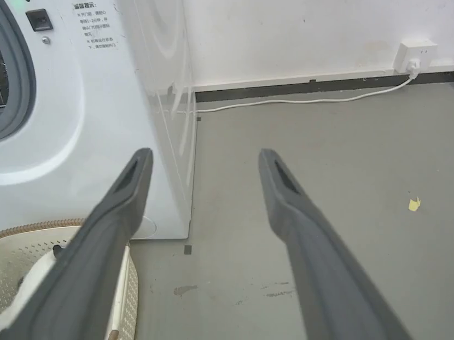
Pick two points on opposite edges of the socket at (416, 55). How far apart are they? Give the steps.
True size ≈ 11.7 cm
Edge pixels: (395, 57), (436, 54)
Size in the image = √((436 − 395)² + (57 − 54)²) = 41 px
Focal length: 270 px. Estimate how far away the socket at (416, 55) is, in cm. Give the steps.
Depth = focal length × true size ÷ size in the image = 270 × 11.7 ÷ 41 = 77.0 cm
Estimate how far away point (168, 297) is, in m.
0.51
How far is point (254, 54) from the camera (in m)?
0.83
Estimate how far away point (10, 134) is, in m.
0.41
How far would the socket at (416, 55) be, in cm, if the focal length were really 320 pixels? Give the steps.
Depth = focal length × true size ÷ size in the image = 320 × 11.7 ÷ 41 = 91.3 cm
